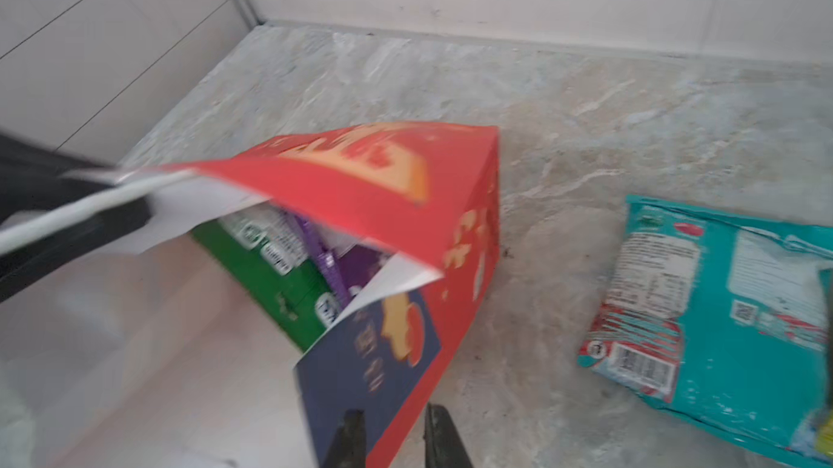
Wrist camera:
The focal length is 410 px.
* **left or right from the gripper to the green packet at pixel [273, 290]:** left
* **the green packet at pixel [273, 290] forward separation from fingertips along the gripper's axis:** 5 inches
